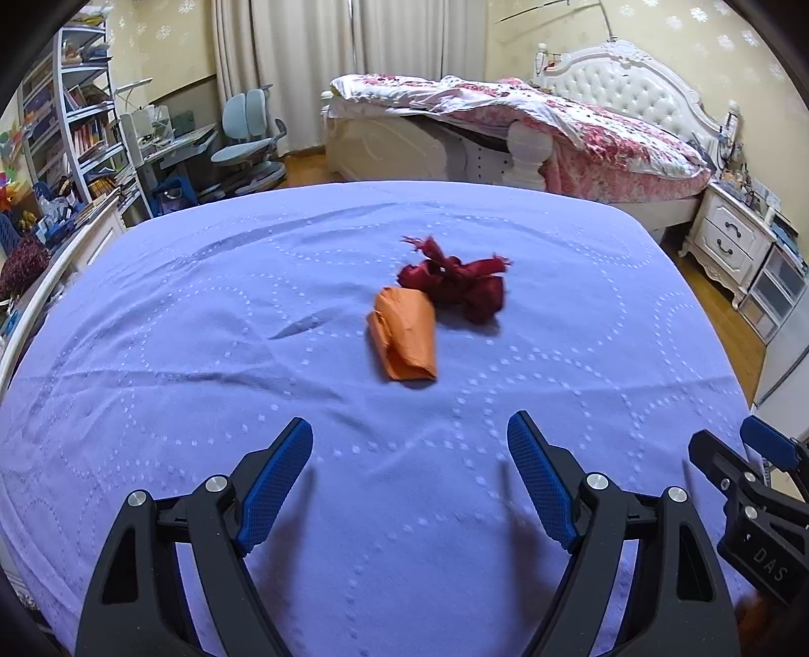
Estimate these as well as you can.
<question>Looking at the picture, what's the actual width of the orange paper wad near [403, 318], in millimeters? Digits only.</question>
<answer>32</answer>
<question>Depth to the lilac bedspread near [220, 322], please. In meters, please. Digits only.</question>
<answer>0.181</answer>
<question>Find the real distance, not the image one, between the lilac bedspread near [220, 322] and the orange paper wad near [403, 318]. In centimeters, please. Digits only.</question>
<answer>12.5</answer>
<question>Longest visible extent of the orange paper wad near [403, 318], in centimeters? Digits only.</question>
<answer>4.9</answer>
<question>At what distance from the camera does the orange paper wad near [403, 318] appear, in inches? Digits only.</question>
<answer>6.1</answer>
